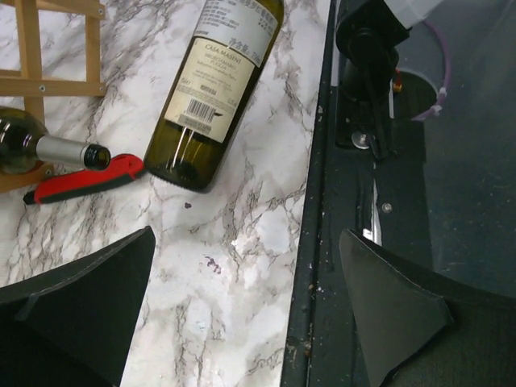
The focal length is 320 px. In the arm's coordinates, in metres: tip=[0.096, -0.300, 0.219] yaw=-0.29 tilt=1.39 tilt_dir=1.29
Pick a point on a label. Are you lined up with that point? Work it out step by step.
Label: at (214, 78)
Spot straight below the gripper: (268, 313)
Error right in the image ≈ -0.037 m
Error up in the image ≈ 0.170 m
Image right, in the arm's axes = (cos(yaw), sin(yaw)) = (cos(-0.29), sin(-0.29)) = (0.958, -0.286)
Image up, in the arm's axes = (-sin(yaw), cos(yaw)) = (0.286, 0.958)
Move = error right · image right + error up · image up = -0.037 · (0.958, -0.286) + 0.170 · (0.286, 0.958) = (0.013, 0.173) m
Goal = tip + move = (0.096, -0.300) + (0.013, 0.173) = (0.109, -0.127) m
Length of the move = √(0.013² + 0.173²) = 0.173 m
Lined up (within 0.02 m)? 0.173 ≥ 0.02, so no
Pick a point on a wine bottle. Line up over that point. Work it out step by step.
Wine bottle: at (235, 32)
Spot straight below the gripper: (268, 313)
Error right in the image ≈ -0.016 m
Error up in the image ≈ 0.202 m
Image right, in the arm's axes = (cos(yaw), sin(yaw)) = (cos(-0.29), sin(-0.29)) = (0.958, -0.286)
Image up, in the arm's axes = (-sin(yaw), cos(yaw)) = (0.286, 0.958)
Move = error right · image right + error up · image up = -0.016 · (0.958, -0.286) + 0.202 · (0.286, 0.958) = (0.042, 0.198) m
Goal = tip + move = (0.096, -0.300) + (0.042, 0.198) = (0.138, -0.102) m
Length of the move = √(0.042² + 0.198²) = 0.202 m
Lined up already (within 0.02 m)? 0.202 ≥ 0.02, so no
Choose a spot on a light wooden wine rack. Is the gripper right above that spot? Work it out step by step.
Light wooden wine rack: at (27, 84)
Spot straight below the gripper: (268, 313)
Error right in the image ≈ -0.265 m
Error up in the image ≈ 0.230 m
Image right, in the arm's axes = (cos(yaw), sin(yaw)) = (cos(-0.29), sin(-0.29)) = (0.958, -0.286)
Image up, in the arm's axes = (-sin(yaw), cos(yaw)) = (0.286, 0.958)
Move = error right · image right + error up · image up = -0.265 · (0.958, -0.286) + 0.230 · (0.286, 0.958) = (-0.188, 0.296) m
Goal = tip + move = (0.096, -0.300) + (-0.188, 0.296) = (-0.092, -0.004) m
Length of the move = √((-0.188)² + 0.296²) = 0.351 m
Lined up (within 0.02 m)? 0.351 ≥ 0.02, so no
